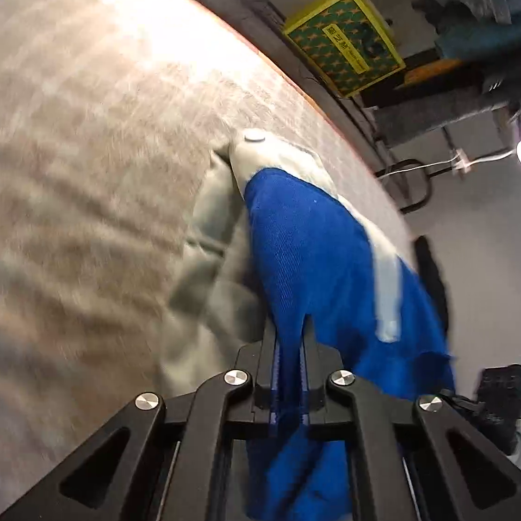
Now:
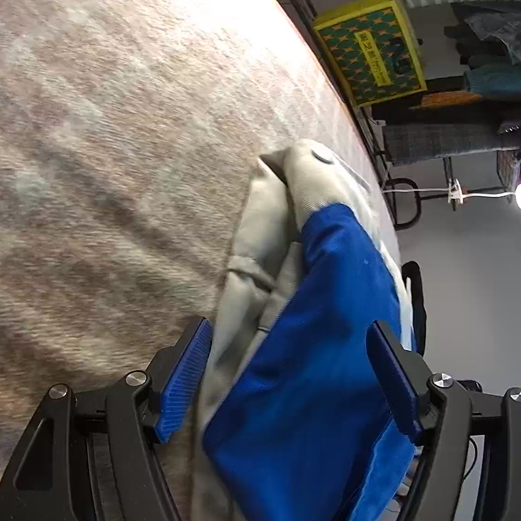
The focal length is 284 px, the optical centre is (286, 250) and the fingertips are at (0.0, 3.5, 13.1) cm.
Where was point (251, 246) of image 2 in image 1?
[199, 221]
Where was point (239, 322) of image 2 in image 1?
[194, 278]
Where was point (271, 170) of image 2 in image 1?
[221, 161]
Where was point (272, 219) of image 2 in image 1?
[218, 197]
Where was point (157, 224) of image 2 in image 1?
[123, 216]
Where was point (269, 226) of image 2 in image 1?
[215, 203]
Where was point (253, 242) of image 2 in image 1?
[201, 218]
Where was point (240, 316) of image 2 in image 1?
[194, 273]
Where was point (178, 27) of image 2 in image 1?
[126, 76]
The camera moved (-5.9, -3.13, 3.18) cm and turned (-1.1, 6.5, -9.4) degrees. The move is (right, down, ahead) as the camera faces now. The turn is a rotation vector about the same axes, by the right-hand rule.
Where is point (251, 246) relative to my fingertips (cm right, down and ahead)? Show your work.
Same point in image 1: (199, 221)
Lens distortion: small
Without the rotation = (199, 221) rotated by (1.1, -6.5, 9.4) degrees = (169, 197)
Disparity in x = 169 − 251 = -82 px
Pixels from centre = 169 − 286 = -117 px
Depth = (focal length × move right − pixels from centre × move ahead) / disparity = (284 × (-5.9) − (-117) × 3.18) / (-82) = (-1675.6 − (-372.06)) / (-82) = -1303.54 / (-82) = 15.9 cm
Right of the camera = (x − centre x) × depth / focal length = (251 − 286) × 15.9 / 284 = -2.0 cm
Down from the camera = (y − centre y) × depth / focal length = (246 − 250) × 15.9 / 284 = -0.2 cm
Offset = (right, down, depth) − fingertips = (-2.0, -0.2, 15.9) − (0.0, 3.5, 13.1) = (-2.0, -3.7, 2.8) cm
Between the fingers? no
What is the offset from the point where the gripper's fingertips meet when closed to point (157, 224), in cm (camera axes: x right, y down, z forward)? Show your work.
Same point in image 1: (123, 216)
Lens distortion: too large to triangulate
Depth ≈ 11.1 cm
Right of the camera ≈ -5.5 cm
Down from the camera ≈ -1.1 cm
Offset = (right, down, depth) − fingertips = (-5.5, -1.1, 11.1) − (0.0, 3.5, 13.1) = (-5.5, -4.6, -2.0) cm
Between the fingers? no
